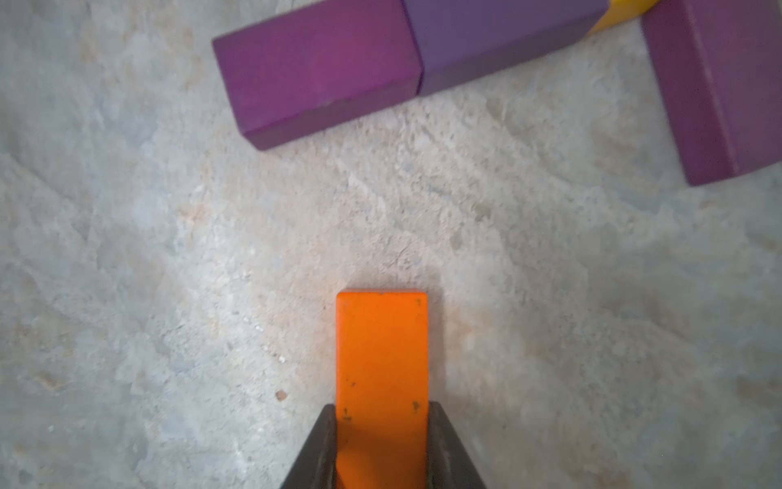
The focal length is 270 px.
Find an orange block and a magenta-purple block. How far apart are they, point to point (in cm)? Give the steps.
Orange block: pixel (365, 391), depth ≈ 8.3 cm
Magenta-purple block: pixel (327, 63), depth ≈ 8.7 cm
Difference in the image plane ≈ 9.6 cm
Depth difference = 8.7 - 8.3 = 0.4 cm
Total distance = √(difference in the image plane² + depth difference²) = √(9.6² + 0.4²) = 9.6 cm
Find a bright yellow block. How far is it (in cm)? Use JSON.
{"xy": [612, 19], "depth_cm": 9.3}
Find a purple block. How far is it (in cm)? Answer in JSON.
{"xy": [473, 36], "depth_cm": 8.8}
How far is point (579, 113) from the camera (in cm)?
10.3
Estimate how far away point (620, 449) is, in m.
0.103
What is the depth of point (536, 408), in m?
0.103
